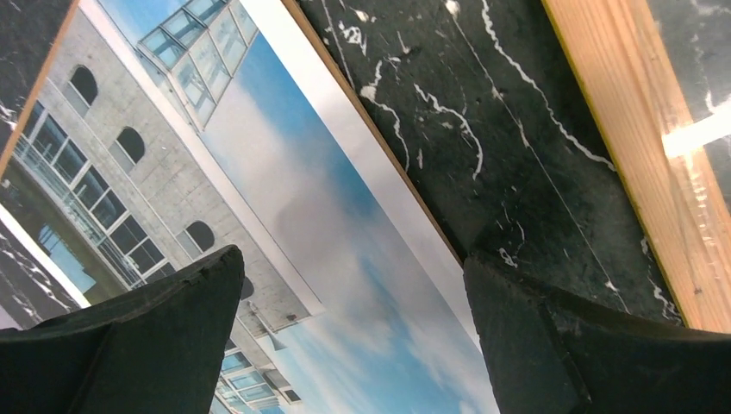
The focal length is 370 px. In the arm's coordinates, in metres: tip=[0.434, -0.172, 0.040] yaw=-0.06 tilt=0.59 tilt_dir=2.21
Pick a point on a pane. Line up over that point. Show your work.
Pane: pixel (71, 159)
Going straight down, the gripper lands at: (366, 237)
Gap right in the image ≈ -0.195 m
Gap up in the image ≈ 0.011 m
Image right, in the arm's axes = (cos(yaw), sin(yaw)) = (cos(-0.06), sin(-0.06)) = (0.998, -0.060)
Image up, in the arm's axes = (-sin(yaw), cos(yaw)) = (0.060, 0.998)
Move = gap right × image right + gap up × image up = -0.195 × (0.998, -0.060) + 0.011 × (0.060, 0.998) = (-0.194, 0.023) m
New position = tip + move = (0.434, -0.172) + (-0.194, 0.023) = (0.240, -0.149) m
Length of the move = √((-0.194)² + 0.023²) = 0.195 m
Already lined up (within 0.02 m)? 0.195 ≥ 0.02, so no
